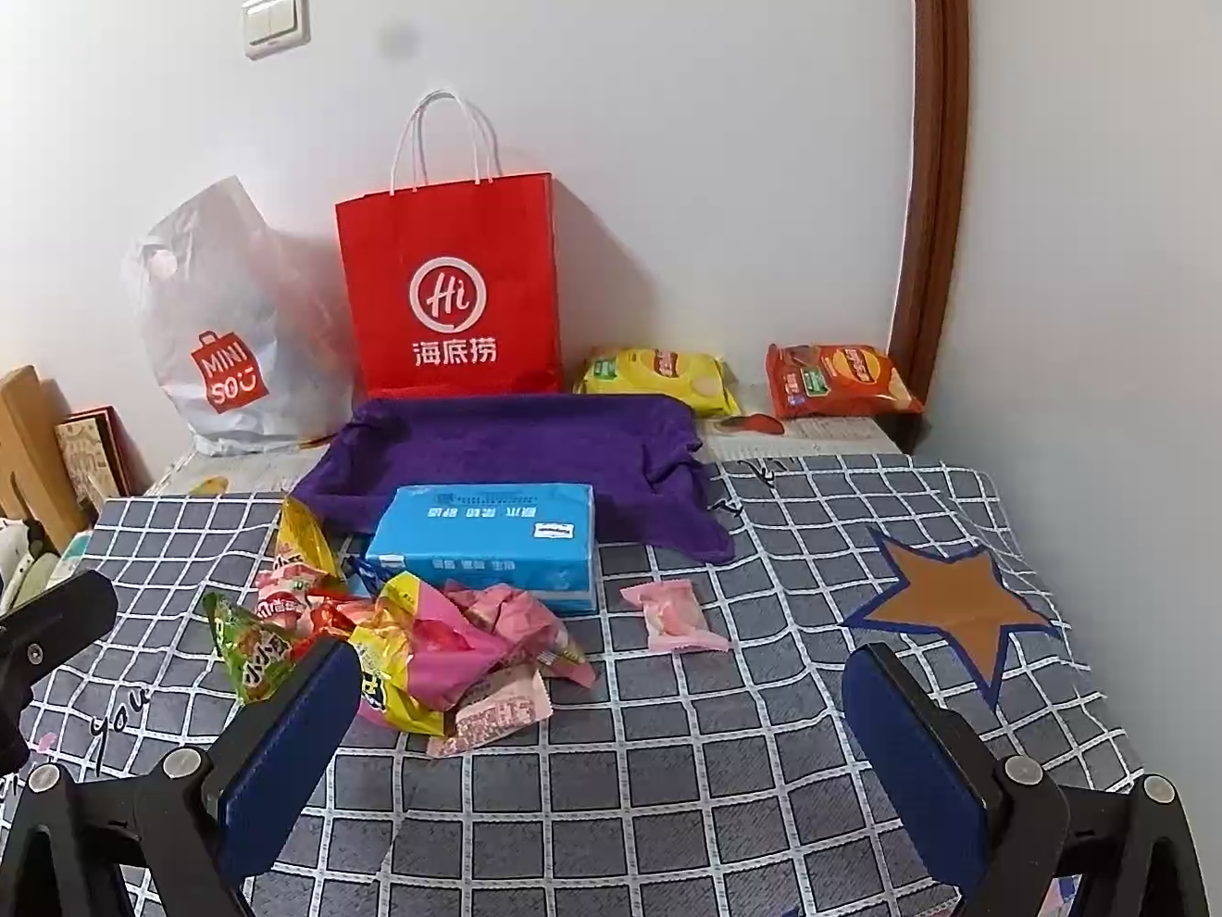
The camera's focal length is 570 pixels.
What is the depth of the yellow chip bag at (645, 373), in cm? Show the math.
Actual span ≈ 17.5 cm
Edge pixels: (587, 362), (733, 391)
Apparent span = √((733 − 587)² + (391 − 362)²) = 149 px
Distance = focal length × actual span / apparent span = 570 × 17.5 / 149 = 66.9 cm
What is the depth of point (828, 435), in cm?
61.9
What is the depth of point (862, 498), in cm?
50.1
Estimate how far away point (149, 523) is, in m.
0.462
